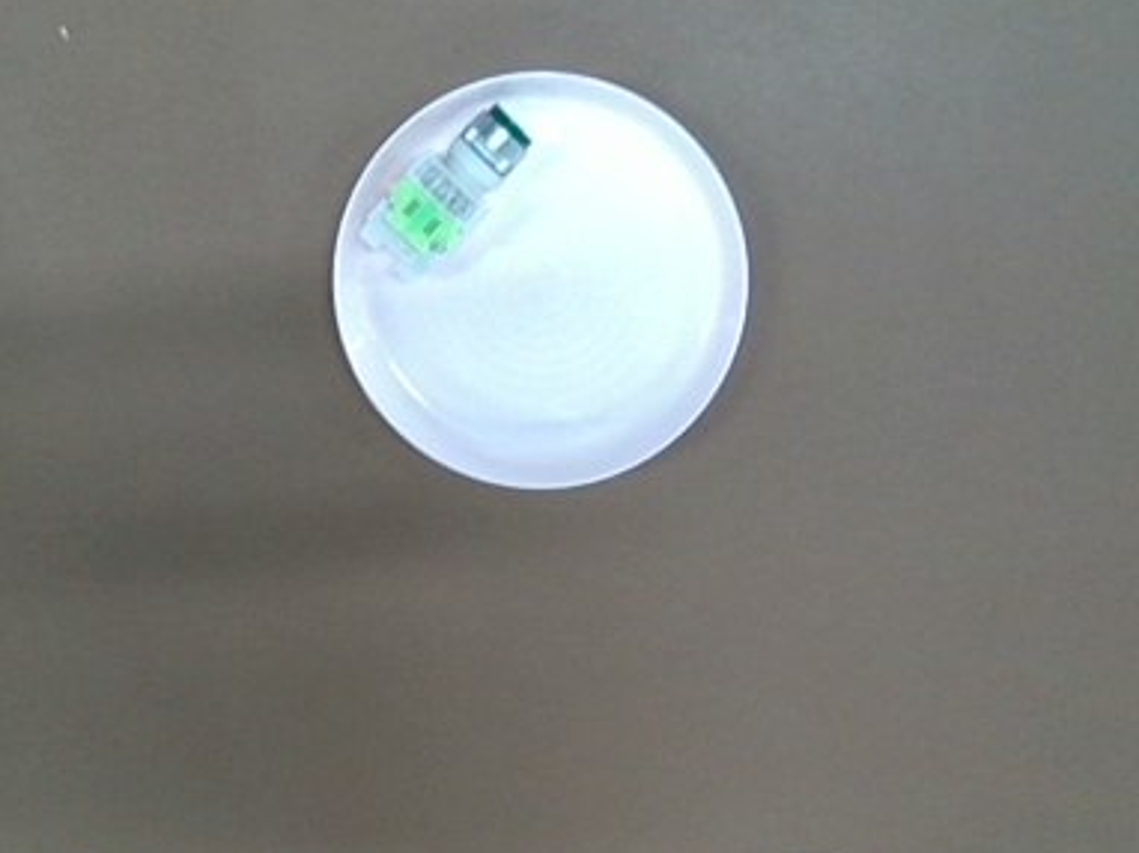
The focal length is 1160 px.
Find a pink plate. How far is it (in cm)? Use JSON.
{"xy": [544, 281], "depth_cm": 52.8}
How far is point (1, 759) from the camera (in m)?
0.604
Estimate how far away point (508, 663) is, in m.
0.577
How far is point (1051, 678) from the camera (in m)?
0.565
